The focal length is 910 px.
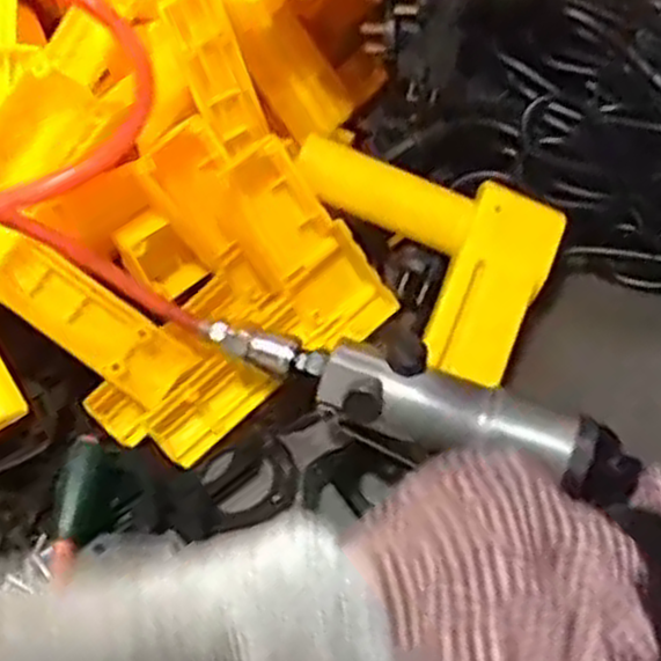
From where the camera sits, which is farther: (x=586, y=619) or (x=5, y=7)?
(x=5, y=7)

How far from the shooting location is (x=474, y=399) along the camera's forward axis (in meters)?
0.42

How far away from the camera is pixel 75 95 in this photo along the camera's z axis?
43.8 centimetres

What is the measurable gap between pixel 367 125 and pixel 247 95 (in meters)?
0.10

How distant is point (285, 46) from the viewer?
20.11 inches

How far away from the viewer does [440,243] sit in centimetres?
47.9

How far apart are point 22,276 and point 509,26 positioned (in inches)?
10.89

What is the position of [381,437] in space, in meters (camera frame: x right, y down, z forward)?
(0.024, 0.050, 0.425)

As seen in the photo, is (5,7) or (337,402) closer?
(337,402)

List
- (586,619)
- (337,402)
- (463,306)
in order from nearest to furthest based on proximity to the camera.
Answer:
(586,619)
(337,402)
(463,306)

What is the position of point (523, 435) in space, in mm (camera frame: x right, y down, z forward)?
(88, 48, 409)

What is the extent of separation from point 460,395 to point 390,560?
0.18 meters

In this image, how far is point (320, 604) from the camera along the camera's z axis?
23.6 cm

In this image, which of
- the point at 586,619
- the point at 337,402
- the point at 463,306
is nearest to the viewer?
the point at 586,619

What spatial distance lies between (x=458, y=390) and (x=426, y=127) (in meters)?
0.16

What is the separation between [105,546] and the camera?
0.42 m

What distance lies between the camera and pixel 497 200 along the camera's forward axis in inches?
18.48

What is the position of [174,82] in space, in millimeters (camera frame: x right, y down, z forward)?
(-82, -130, 480)

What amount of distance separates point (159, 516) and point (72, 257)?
0.13m

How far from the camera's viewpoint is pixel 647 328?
0.47 m

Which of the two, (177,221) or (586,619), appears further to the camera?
(177,221)

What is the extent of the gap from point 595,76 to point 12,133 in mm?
298

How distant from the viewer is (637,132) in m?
0.46
